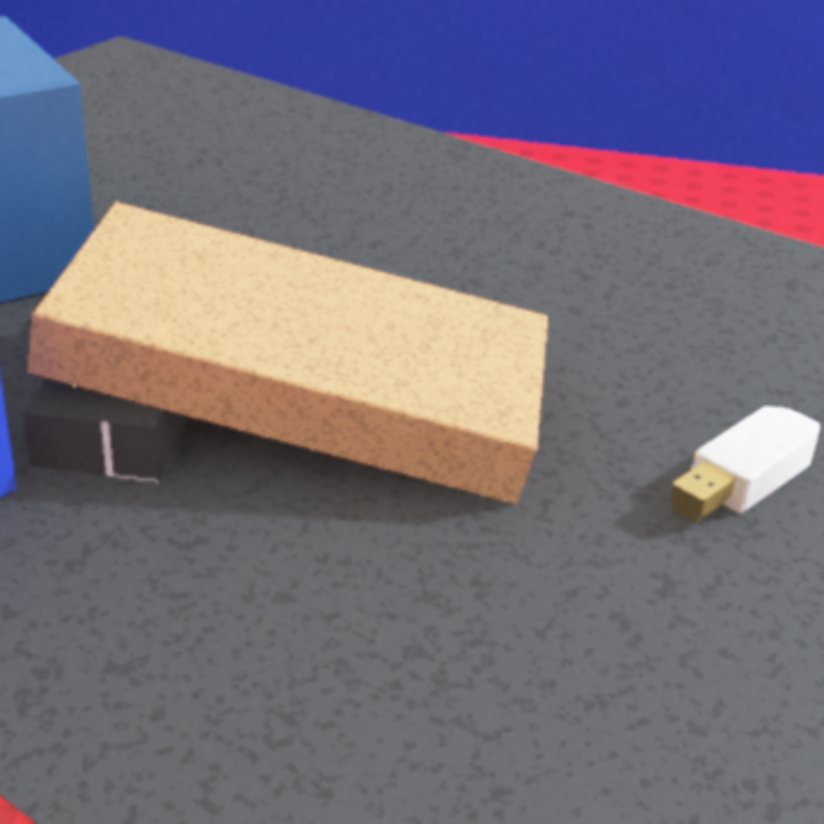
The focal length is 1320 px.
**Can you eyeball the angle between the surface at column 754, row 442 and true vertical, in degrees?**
90

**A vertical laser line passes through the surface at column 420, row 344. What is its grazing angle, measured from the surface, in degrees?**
80

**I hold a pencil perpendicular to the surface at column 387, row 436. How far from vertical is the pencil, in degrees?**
90

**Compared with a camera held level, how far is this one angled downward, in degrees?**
34

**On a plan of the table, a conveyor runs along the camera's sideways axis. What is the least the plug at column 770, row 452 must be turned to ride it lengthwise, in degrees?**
45

